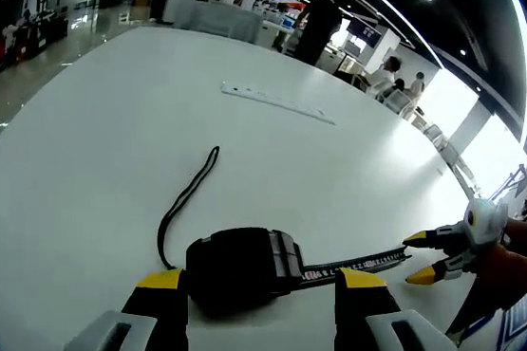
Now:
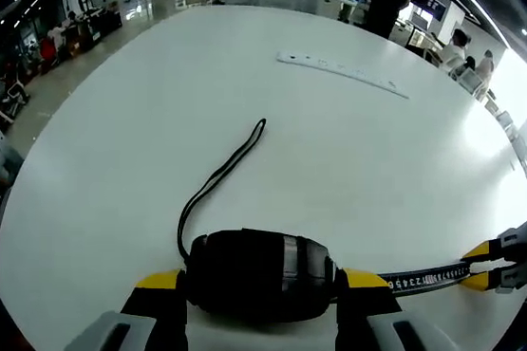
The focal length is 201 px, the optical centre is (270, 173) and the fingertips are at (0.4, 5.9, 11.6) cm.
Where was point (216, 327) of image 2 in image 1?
[207, 326]
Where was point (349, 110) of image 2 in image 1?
[286, 138]
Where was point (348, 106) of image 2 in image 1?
[285, 134]
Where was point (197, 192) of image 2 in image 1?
[171, 207]
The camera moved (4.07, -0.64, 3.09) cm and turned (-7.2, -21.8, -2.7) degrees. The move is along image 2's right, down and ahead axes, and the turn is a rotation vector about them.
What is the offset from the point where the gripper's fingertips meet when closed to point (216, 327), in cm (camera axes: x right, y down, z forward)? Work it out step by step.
In image 1: (207, 326)
Lens distortion: too large to triangulate
Depth ≈ 12.5 cm
Right of the camera ≈ -4.5 cm
Down from the camera ≈ 12.7 cm
Offset = (right, down, depth) - fingertips = (-4.5, 12.7, 12.5) - (0.4, 5.9, 11.6) = (-4.9, 6.8, 0.9) cm
Between the fingers? no
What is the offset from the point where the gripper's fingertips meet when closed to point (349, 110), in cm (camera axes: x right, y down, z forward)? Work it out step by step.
In image 1: (286, 138)
Lens distortion: too large to triangulate
Depth ≈ 27.5 cm
Right of the camera ≈ 12.0 cm
Down from the camera ≈ -9.5 cm
Offset = (right, down, depth) - fingertips = (12.0, -9.5, 27.5) - (0.4, 5.9, 11.6) = (11.6, -15.4, 15.9) cm
Between the fingers? no
